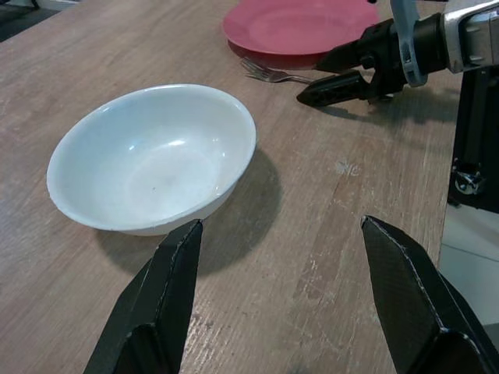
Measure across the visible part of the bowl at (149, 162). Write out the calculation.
Actual span ≈ 15.0 cm
Endpoints: (53, 201), (252, 121)
Span in the image = √((252 - 53)² + (201 - 121)²) = 214 px
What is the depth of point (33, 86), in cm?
40.9
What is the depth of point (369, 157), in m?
0.270
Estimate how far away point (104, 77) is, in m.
0.406
